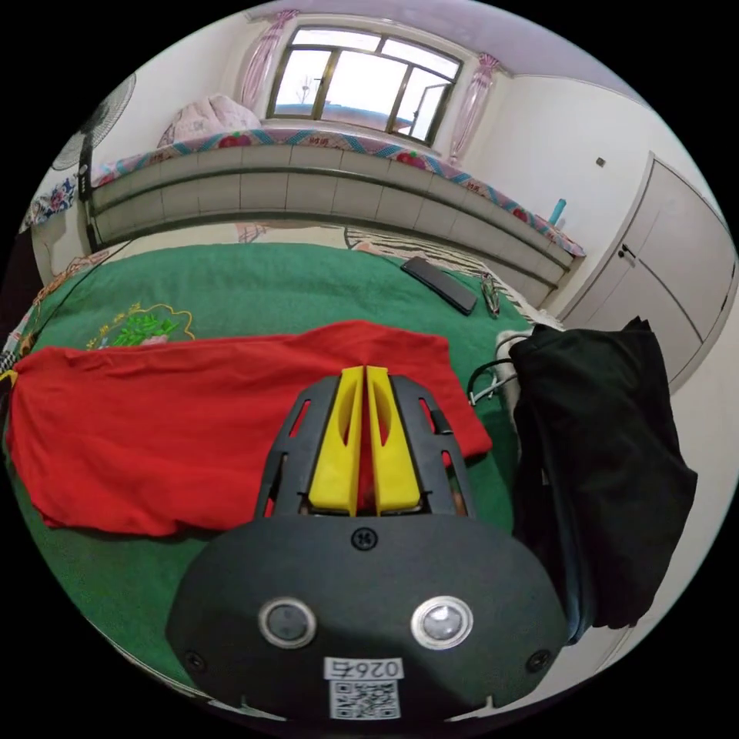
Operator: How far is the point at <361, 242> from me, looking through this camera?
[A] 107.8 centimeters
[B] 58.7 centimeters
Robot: B
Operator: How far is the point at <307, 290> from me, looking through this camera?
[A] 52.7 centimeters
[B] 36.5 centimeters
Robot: B
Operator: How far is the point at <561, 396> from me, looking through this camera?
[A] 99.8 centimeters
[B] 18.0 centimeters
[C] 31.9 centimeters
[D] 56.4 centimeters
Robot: B
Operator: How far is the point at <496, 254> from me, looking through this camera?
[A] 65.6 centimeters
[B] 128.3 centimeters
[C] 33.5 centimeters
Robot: B
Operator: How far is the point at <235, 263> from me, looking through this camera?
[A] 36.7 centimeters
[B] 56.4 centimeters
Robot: A
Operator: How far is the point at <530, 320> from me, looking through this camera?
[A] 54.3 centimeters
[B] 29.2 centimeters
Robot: A
